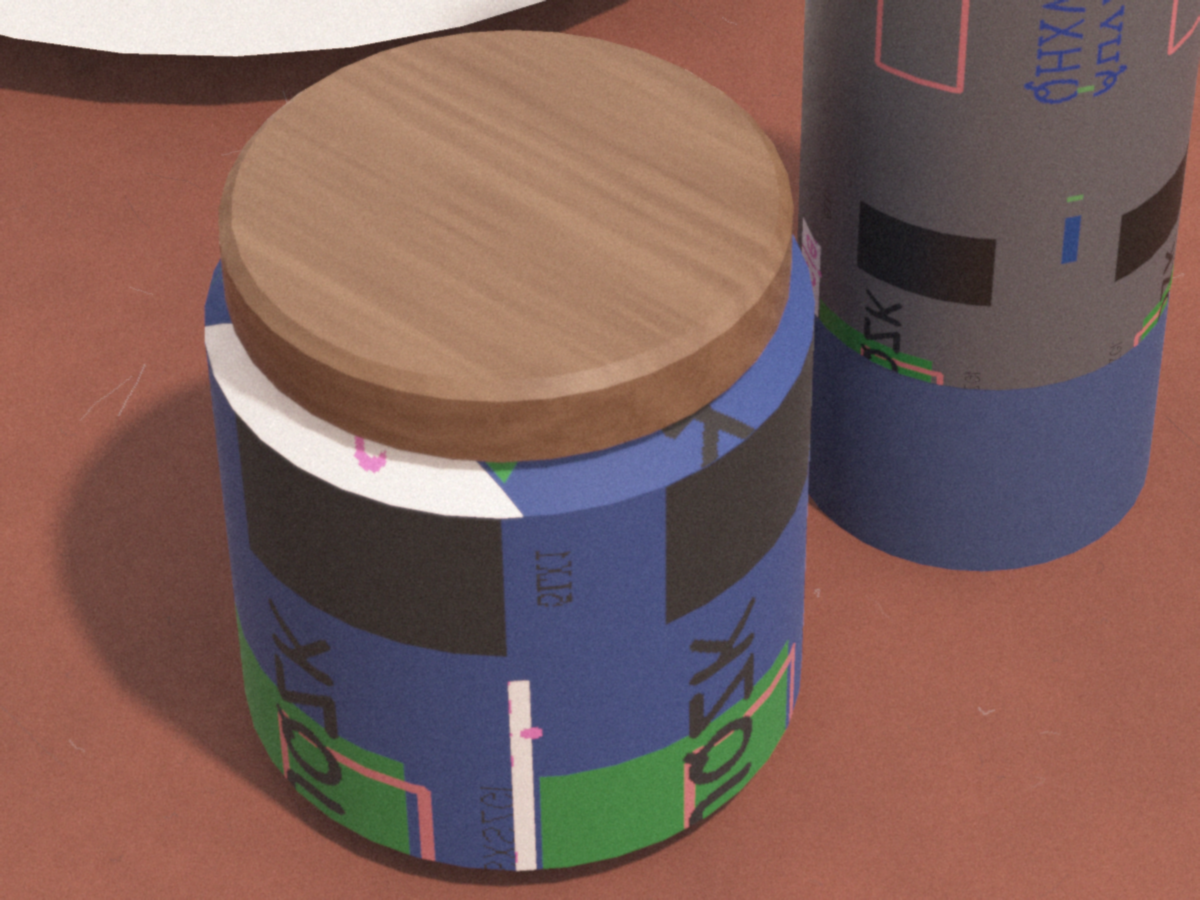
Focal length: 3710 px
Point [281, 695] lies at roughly 54.9 cm from the camera.
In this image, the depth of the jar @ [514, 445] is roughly 49.5 cm.
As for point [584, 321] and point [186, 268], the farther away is point [186, 268].
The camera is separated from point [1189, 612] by 59.5 cm.
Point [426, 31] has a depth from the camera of 68.1 cm.
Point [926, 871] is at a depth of 55.6 cm.
